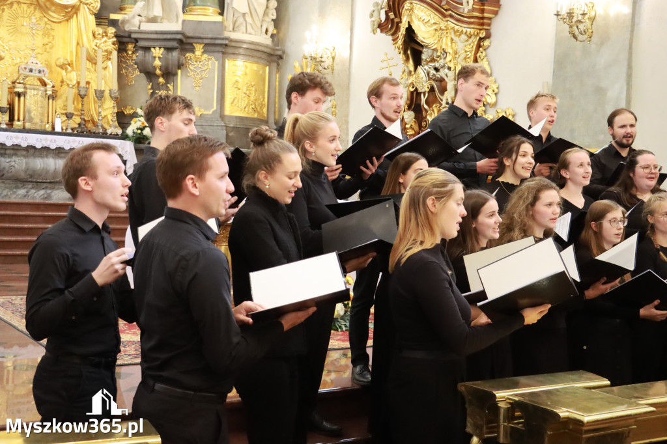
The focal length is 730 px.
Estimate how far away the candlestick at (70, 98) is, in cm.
990.6
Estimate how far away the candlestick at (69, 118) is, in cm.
981.6
